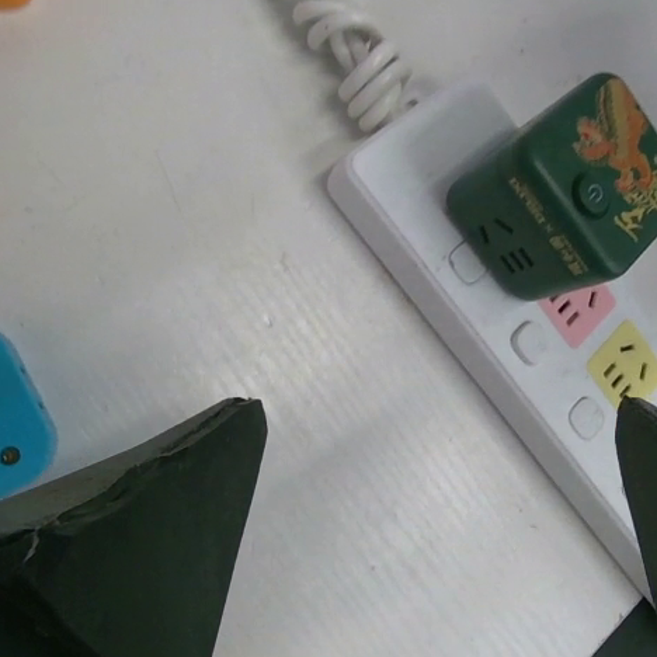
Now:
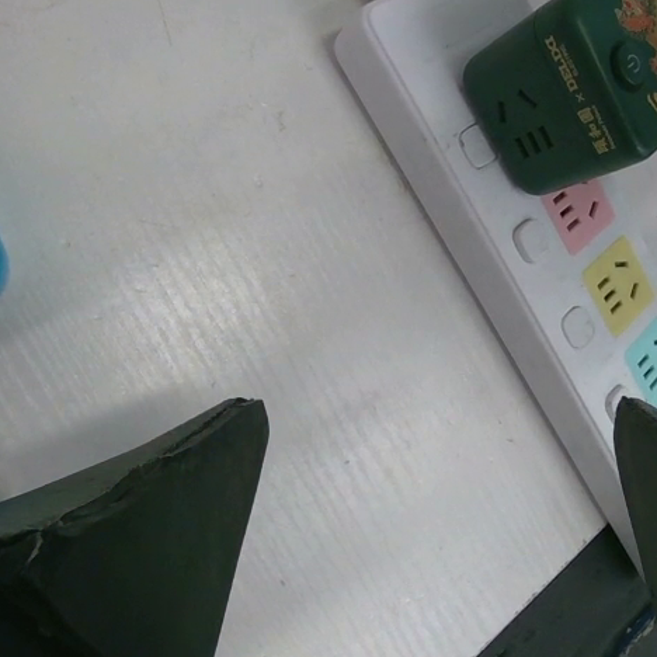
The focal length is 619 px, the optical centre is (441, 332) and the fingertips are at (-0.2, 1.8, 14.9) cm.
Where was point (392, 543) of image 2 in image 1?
[423, 640]
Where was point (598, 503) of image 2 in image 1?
[631, 577]
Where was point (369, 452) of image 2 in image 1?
[393, 556]
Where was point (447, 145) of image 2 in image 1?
[437, 268]
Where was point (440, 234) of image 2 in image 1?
[444, 341]
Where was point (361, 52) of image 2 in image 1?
[350, 193]
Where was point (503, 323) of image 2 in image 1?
[513, 419]
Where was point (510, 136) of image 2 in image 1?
[495, 254]
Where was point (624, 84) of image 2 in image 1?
[587, 214]
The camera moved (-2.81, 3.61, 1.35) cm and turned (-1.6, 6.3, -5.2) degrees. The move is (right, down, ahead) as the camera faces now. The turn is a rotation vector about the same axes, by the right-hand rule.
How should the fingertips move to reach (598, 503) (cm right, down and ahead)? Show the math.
Match in image 1: (631, 577)
Lens distortion: small
Corrected for the turn = (631, 577) rotated by (1.6, -6.3, 5.2) degrees = (536, 564)
Disparity in x = 536 - 598 = -62 px
Pixels from centre = 536 - 441 = 95 px
Depth = (focal length × move right - pixels from centre × move ahead) / disparity = (619 × (-2.81) - 95 × 1.35) / (-62) = (-1739.39 - 128.25) / (-62) = -1867.64 / (-62) = 30.1 cm
Right of the camera = (x - centre x) × depth / focal length = (598 - 441) × 30.1 / 619 = 7.6 cm
Down from the camera = (y - centre y) × depth / focal length = (503 - 332) × 30.1 / 619 = 8.3 cm
Offset = (right, down, depth) - fingertips = (7.6, 8.3, 30.1) - (-0.2, 1.8, 14.9) = (7.8, 6.5, 15.2) cm
Would closing now pinch that exact spot? no
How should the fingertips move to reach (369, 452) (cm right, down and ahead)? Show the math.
Match in image 1: (393, 556)
Lens distortion: small
Corrected for the turn = (393, 556) rotated by (1.6, -6.3, 5.2) degrees = (305, 532)
Disparity in y = 532 - 452 = 80 px
Pixels from centre = 532 - 332 = 200 px
Depth = (focal length × move down - pixels from centre × move ahead) / disparity = (619 × 3.61 - 200 × 1.35) / 80 = (2234.59 - 270) / 80 = 1964.59 / 80 = 24.6 cm
Right of the camera = (x - centre x) × depth / focal length = (369 - 441) × 24.6 / 619 = -2.9 cm
Down from the camera = (y - centre y) × depth / focal length = (452 - 332) × 24.6 / 619 = 4.8 cm
Offset = (right, down, depth) - fingertips = (-2.9, 4.8, 24.6) - (-0.2, 1.8, 14.9) = (-2.7, 3.0, 9.7) cm
Would closing now pinch that exact spot? no
